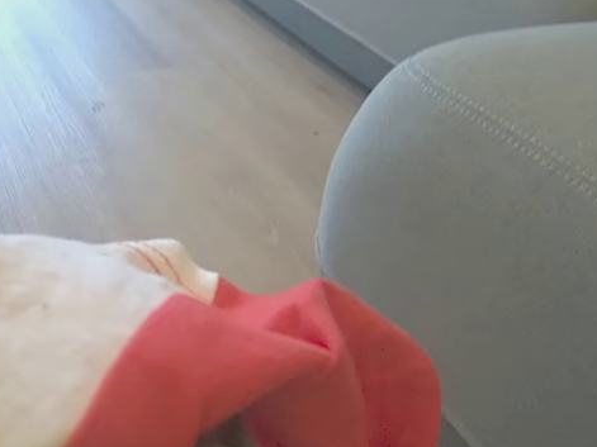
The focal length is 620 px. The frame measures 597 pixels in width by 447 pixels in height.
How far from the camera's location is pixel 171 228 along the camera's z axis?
868mm

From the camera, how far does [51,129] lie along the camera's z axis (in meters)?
1.025

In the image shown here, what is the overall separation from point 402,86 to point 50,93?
2.560ft

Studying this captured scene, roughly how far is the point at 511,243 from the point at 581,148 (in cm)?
7.6

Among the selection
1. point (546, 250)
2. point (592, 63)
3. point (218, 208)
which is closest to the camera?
point (546, 250)

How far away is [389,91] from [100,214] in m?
0.468

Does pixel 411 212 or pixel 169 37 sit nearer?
pixel 411 212

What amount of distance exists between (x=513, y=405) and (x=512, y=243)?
4.80 inches

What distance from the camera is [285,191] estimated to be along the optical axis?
992 millimetres

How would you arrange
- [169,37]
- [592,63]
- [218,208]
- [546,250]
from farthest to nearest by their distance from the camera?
[169,37] → [218,208] → [592,63] → [546,250]

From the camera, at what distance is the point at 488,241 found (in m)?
0.492

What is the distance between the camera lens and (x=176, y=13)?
150.1 cm

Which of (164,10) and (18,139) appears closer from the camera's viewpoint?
(18,139)

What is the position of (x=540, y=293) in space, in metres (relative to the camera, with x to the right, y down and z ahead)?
(0.163, 0.049, 0.459)

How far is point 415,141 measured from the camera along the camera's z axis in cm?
55.1

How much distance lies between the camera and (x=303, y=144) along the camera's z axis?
3.657 feet

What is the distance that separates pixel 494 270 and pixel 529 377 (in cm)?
8.1

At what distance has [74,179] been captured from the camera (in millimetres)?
924

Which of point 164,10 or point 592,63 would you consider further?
point 164,10

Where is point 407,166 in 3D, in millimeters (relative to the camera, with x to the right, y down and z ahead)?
(88, -46, 555)

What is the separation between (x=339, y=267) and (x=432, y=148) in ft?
0.552

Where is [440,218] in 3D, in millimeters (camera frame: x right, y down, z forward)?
(110, -3, 526)

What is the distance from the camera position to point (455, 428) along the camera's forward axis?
0.542 m
